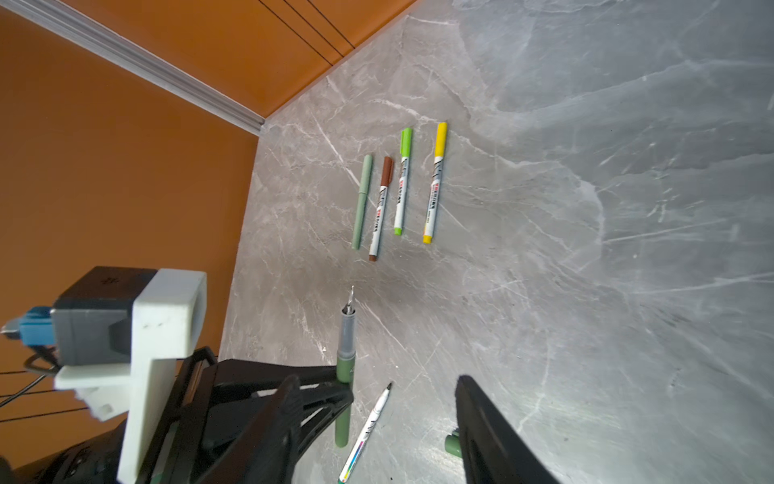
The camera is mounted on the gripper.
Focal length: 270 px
the white pen @ (388, 160) depth	39 centimeters
left/right shift for the white pen @ (388, 160)	1 centimeter right
